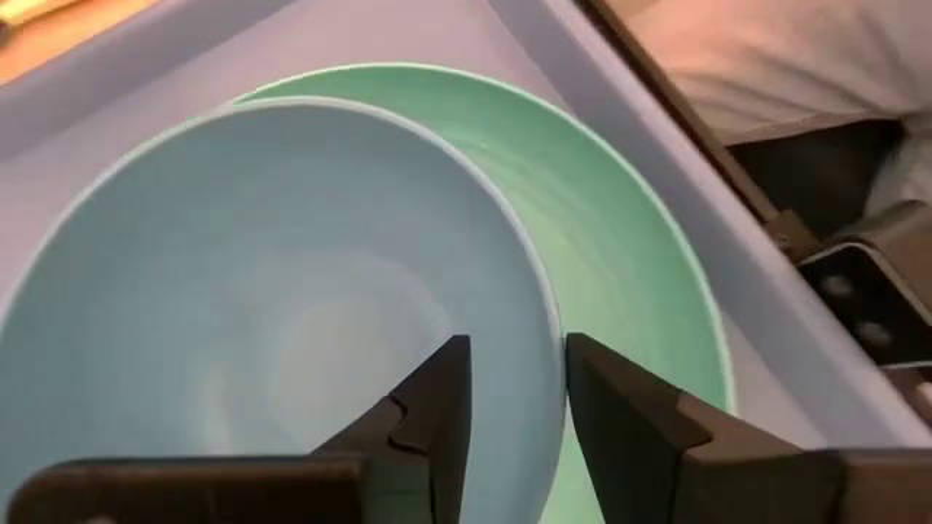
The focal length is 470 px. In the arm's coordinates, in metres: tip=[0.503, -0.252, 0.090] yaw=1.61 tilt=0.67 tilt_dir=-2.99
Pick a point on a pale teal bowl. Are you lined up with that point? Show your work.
Pale teal bowl: pixel (277, 291)
Spot straight below the gripper: (513, 356)
Gap right in the image: about -0.072 m
Gap up in the image: about 0.022 m
Image right, in the arm's axes = (cos(yaw), sin(yaw)) = (cos(1.61), sin(1.61)) = (-0.039, 0.999)
Image up, in the arm's axes = (-sin(yaw), cos(yaw)) = (-0.999, -0.039)
Move = gap right * image right + gap up * image up = -0.072 * (-0.039, 0.999) + 0.022 * (-0.999, -0.039) = (-0.019, -0.073) m
New position = tip + move = (0.503, -0.252) + (-0.019, -0.073) = (0.484, -0.325) m
Length of the move = sqrt((-0.019)^2 + (-0.073)^2) = 0.075 m
Lined up (within 0.02 m)? 0.075 >= 0.02, so no
